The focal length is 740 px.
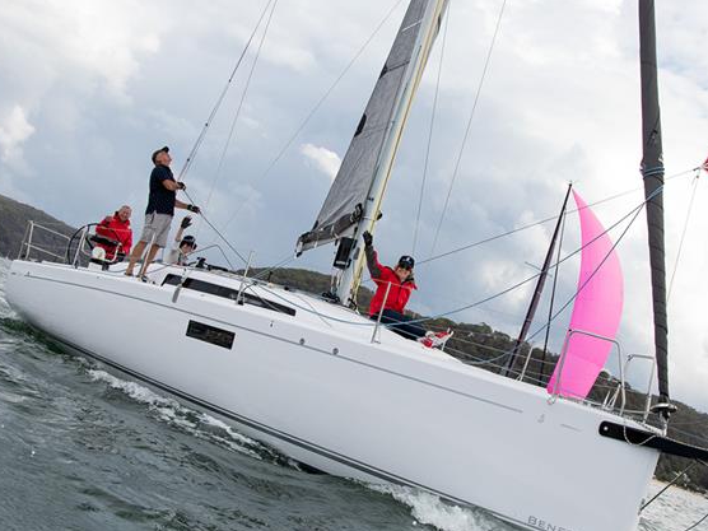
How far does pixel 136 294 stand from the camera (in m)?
7.69

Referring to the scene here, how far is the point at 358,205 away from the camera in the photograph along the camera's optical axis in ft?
26.8

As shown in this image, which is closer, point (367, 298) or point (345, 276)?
point (345, 276)

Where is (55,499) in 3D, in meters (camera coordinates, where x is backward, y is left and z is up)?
(-4.19, 1.68, -1.32)

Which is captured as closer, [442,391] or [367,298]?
[442,391]

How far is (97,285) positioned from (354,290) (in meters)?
2.83

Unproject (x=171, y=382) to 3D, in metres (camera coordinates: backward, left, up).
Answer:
(-7.29, 1.79, -1.15)

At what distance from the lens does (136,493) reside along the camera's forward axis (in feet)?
15.5

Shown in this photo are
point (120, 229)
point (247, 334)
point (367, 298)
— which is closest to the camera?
point (247, 334)

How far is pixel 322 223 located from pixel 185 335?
100.0 inches

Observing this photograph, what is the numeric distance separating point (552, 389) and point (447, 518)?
4.35 ft

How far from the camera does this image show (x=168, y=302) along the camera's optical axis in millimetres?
7359

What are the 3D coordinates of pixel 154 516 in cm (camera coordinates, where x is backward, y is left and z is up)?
(-438, 118, -148)

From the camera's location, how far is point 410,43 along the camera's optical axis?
8621 mm

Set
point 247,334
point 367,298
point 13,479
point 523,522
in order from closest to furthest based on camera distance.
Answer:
point 13,479, point 523,522, point 247,334, point 367,298

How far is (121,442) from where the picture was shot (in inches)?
227

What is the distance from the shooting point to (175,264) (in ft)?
30.7

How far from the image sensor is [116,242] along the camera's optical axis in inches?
393

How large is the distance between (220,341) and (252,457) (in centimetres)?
111

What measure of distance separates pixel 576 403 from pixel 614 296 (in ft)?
27.3

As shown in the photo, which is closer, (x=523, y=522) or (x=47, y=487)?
(x=47, y=487)

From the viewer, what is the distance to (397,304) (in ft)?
25.5

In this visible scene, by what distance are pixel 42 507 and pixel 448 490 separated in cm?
309
